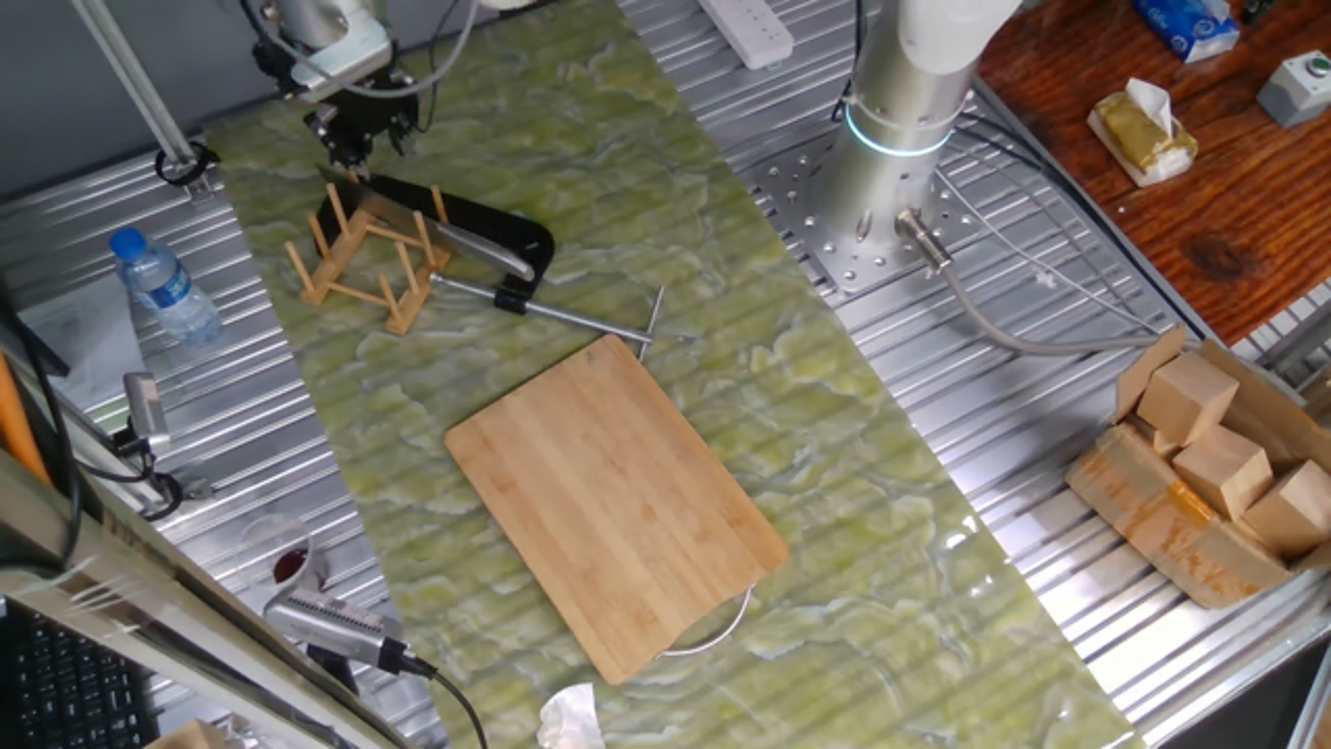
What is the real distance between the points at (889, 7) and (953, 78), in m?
0.10
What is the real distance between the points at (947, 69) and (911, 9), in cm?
9.4
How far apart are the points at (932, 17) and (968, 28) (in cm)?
4.0
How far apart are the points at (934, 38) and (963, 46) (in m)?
0.04
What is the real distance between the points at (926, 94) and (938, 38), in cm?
7.9
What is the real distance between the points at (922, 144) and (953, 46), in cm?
14.5
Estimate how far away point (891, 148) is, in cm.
107.7
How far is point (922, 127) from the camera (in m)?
1.04
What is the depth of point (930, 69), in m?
0.97
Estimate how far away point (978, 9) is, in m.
0.90
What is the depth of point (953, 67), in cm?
97.0
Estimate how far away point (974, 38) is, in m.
0.93
